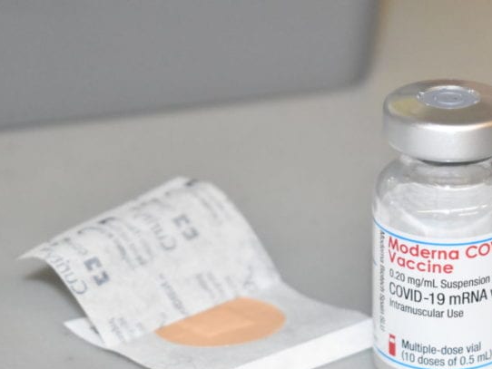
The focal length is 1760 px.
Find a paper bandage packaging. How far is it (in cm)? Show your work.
Pixel: (196, 294)
Edges: (58, 236), (348, 354)
Apparent size = sqrt((348 - 58)^2 + (354 - 236)^2) = 313 px
Real size: about 5.2 cm
Depth = focal length * real size / apparent size = 1760 * 5.2 / 313 = 29.2 cm
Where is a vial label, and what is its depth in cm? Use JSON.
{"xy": [445, 301], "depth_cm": 26.7}
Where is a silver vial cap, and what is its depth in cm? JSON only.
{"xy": [447, 121], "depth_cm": 25.8}
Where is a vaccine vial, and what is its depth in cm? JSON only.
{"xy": [447, 242], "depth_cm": 26.3}
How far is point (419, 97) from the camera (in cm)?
26.7
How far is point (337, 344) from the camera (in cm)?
28.6
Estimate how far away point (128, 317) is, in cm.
28.7
